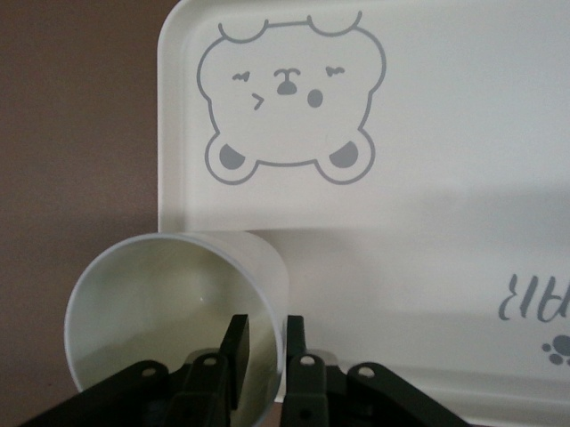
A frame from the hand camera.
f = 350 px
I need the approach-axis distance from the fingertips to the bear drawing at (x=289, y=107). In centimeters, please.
3.4 centimeters from the fingertips.
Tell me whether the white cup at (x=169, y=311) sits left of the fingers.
Yes
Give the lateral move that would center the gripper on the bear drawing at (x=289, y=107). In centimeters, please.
Something like 1.1 centimeters to the right.
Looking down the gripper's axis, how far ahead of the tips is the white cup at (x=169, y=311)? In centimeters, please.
I'd say 1.8 centimeters.
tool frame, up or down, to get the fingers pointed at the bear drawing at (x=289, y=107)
You'd move up.
